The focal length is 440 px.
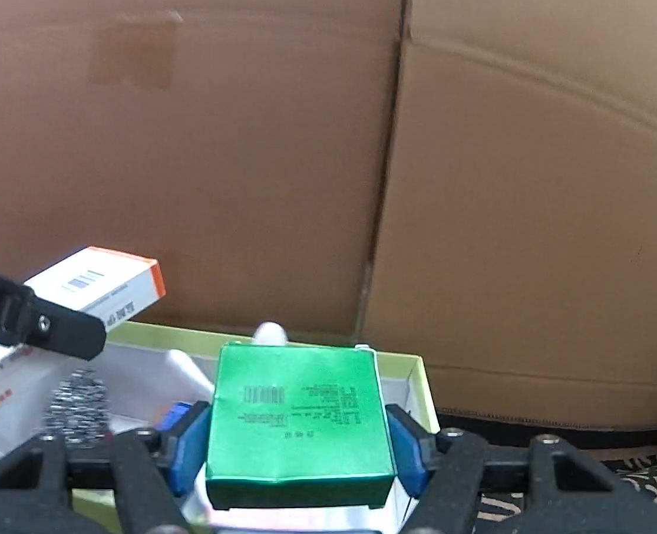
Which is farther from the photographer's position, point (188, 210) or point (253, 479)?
point (188, 210)

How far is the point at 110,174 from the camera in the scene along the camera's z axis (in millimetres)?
259

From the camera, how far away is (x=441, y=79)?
0.221 meters

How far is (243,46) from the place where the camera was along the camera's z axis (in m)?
0.235

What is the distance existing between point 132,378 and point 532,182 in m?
0.269

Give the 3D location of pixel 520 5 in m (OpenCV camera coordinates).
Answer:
(0.110, -0.151, 0.200)

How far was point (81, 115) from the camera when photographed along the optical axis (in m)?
0.248

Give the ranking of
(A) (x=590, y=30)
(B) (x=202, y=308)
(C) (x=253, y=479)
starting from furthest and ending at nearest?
1. (B) (x=202, y=308)
2. (A) (x=590, y=30)
3. (C) (x=253, y=479)

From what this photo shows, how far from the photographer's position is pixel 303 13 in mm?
229

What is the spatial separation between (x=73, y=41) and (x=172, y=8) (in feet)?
0.247

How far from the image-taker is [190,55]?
0.237 m

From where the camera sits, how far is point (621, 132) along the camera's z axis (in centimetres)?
22.5

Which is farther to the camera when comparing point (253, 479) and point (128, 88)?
point (128, 88)

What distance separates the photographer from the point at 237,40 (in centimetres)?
23.4

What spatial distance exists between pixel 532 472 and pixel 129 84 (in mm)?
285

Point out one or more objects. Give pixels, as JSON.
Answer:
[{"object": "patterned tabletop", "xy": [648, 489]}]

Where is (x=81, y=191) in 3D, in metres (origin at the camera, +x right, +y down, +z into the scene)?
(-0.166, -0.056, 0.263)
